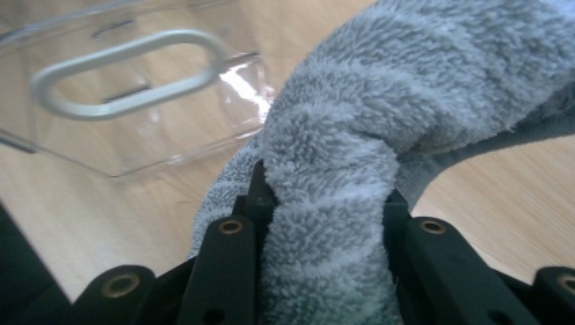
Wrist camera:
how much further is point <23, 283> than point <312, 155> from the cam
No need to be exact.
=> About 21 cm.
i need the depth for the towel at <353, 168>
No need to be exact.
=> About 7 cm.
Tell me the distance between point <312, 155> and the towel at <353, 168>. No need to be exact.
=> About 1 cm.
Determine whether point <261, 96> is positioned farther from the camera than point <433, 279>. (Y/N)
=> Y.
